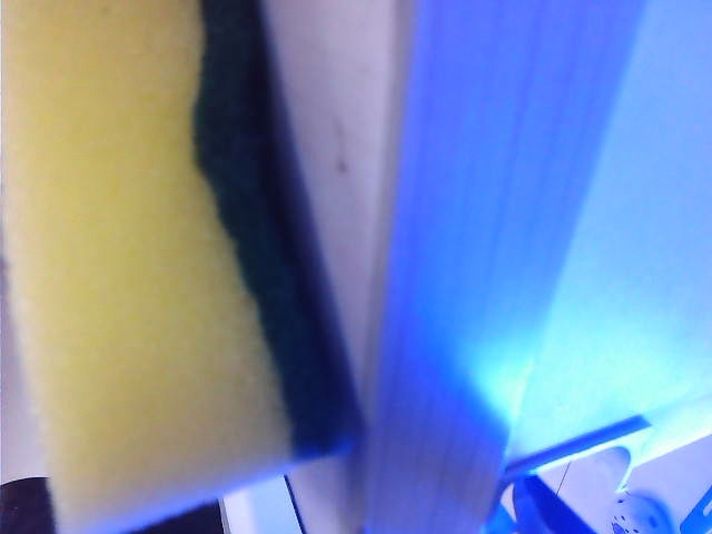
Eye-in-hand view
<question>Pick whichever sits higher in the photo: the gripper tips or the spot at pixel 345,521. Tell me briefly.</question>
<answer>In the photo, the gripper tips appear higher than the spot at pixel 345,521.</answer>
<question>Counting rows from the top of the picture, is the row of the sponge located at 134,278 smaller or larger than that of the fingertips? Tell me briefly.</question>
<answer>The row number is smaller for the sponge located at 134,278.</answer>
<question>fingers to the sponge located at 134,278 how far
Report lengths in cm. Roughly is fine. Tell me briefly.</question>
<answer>About 5 cm.</answer>
